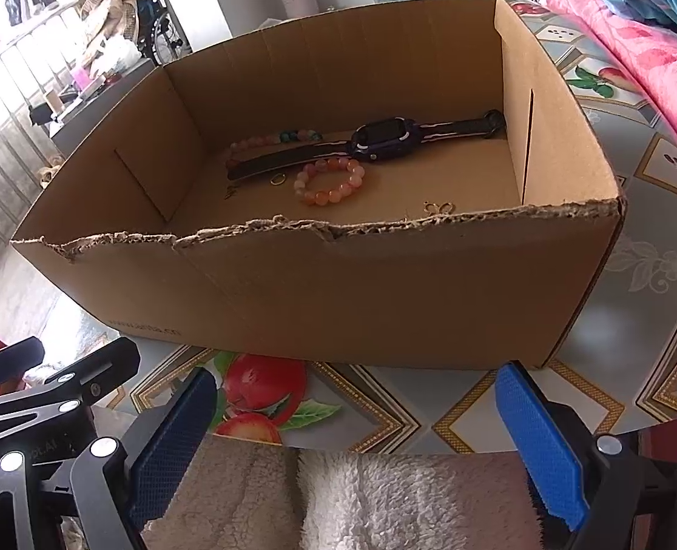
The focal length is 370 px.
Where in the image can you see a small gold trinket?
(440, 208)

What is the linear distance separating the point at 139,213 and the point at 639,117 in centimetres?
42.7

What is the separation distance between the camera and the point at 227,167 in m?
0.333

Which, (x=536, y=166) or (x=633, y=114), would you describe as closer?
(x=536, y=166)

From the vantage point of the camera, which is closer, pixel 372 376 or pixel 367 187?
pixel 372 376

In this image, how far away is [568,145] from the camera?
0.111 meters

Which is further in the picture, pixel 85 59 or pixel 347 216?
pixel 85 59

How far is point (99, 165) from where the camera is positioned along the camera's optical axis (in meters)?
0.234

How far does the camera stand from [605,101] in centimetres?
24.0

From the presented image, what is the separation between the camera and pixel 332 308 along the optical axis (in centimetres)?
13.5

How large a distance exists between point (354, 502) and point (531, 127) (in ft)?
0.710

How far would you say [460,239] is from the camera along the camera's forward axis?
0.090 m

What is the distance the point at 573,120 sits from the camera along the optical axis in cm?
10.1

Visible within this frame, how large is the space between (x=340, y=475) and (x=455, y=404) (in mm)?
70

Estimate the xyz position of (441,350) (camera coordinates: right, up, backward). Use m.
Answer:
(0.044, -0.032, -0.154)

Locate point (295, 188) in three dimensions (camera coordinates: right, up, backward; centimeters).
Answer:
(-3.3, 6.6, -27.8)

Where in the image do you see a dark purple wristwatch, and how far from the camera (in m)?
(380, 142), 0.271 m

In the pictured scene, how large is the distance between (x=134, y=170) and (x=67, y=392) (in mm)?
222

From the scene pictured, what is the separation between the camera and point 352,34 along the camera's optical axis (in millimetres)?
239

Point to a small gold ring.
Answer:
(276, 182)
